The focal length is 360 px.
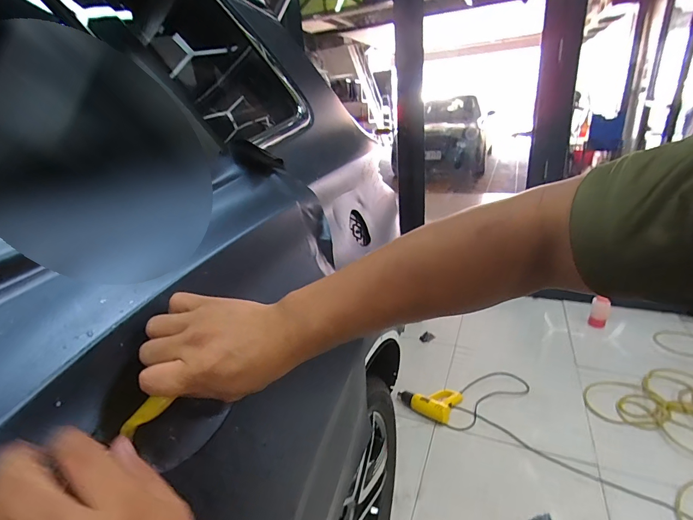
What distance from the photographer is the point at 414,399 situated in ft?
5.49

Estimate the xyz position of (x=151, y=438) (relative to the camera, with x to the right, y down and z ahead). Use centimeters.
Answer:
(-16.4, 15.0, 30.5)

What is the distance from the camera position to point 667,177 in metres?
0.22

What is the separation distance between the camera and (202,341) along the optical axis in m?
0.28

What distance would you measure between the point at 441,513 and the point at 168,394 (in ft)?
4.47

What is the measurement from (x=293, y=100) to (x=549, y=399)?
1731 mm

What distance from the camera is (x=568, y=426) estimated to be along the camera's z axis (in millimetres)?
1570

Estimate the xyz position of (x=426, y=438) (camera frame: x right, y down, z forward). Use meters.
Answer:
(0.345, 0.765, 1.555)

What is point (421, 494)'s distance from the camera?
1332mm

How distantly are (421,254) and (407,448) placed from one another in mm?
1453

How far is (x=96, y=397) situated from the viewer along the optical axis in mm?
276

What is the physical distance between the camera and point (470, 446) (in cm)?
152.2

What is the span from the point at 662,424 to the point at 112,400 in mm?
2070

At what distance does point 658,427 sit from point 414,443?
3.404ft

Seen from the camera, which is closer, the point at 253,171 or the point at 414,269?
the point at 414,269

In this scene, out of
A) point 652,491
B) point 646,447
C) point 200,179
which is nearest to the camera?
point 200,179

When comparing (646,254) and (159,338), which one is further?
(159,338)

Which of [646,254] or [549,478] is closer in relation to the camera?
[646,254]

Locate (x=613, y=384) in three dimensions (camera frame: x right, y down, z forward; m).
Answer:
(1.334, 0.624, 1.812)

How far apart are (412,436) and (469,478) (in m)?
0.26

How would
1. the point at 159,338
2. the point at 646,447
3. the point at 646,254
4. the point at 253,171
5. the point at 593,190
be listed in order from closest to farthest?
the point at 646,254, the point at 593,190, the point at 159,338, the point at 253,171, the point at 646,447

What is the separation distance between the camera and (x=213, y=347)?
283 mm

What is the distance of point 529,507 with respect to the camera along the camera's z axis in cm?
128.0
